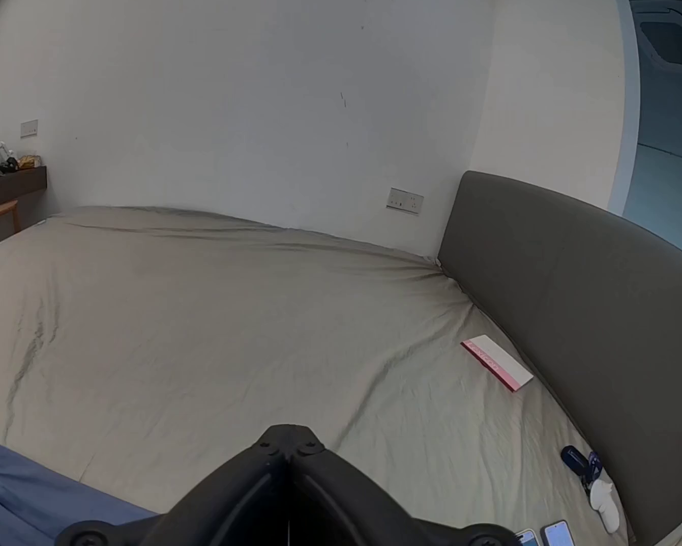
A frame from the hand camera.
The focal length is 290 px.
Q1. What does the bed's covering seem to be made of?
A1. It seems to be made of thin, wrinkled fabric.

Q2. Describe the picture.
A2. A black gripper reaches over a bed with a wrinkled pale sheet and a few small items lying near the headboard, beside a plain wall.

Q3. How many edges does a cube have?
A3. twelve edges

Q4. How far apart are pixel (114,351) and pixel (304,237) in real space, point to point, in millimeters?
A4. About 956 millimeters, straight-line.

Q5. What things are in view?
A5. bed, headboard, pink-and-white box, phones, wall sockets, blue fabric, black gripper

